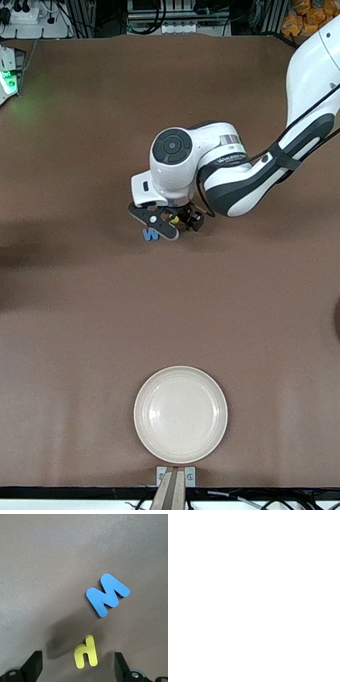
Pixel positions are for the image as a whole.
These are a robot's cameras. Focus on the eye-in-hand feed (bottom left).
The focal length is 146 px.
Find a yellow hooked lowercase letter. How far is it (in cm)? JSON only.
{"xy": [86, 652], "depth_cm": 15.2}
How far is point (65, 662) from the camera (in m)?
0.162
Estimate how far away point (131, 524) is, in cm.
13.6
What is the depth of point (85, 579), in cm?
14.5
